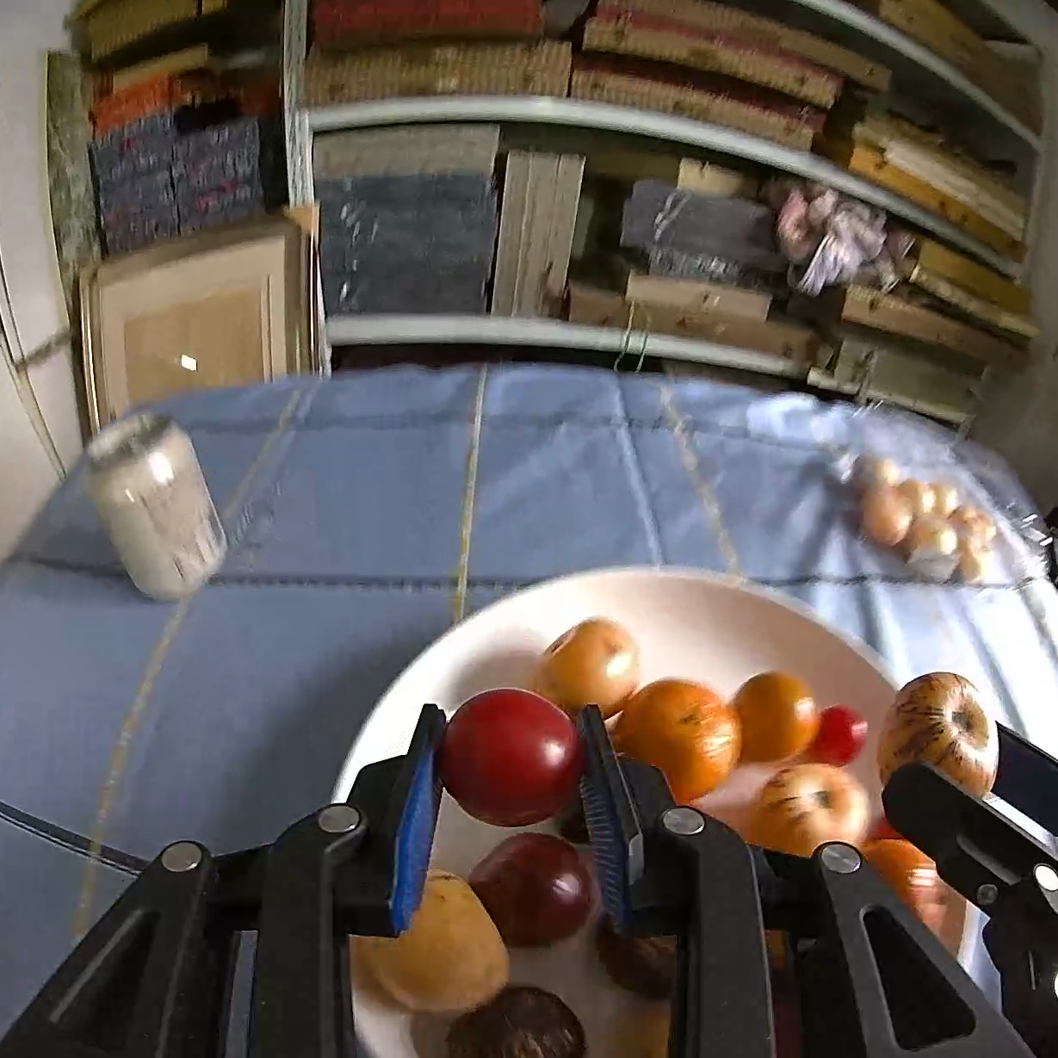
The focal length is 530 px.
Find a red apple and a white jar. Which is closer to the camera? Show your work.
Red apple: pixel (510, 756), depth ≈ 9.9 cm
White jar: pixel (157, 511), depth ≈ 21.7 cm
Depths: 9.9 < 21.7
Closer to the camera: red apple
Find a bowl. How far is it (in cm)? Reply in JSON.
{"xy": [691, 607], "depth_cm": 23.4}
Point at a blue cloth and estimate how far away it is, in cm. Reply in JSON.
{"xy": [337, 481], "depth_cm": 32.9}
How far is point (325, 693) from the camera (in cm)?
22.4
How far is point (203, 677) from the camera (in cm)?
22.3
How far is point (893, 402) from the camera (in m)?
1.044
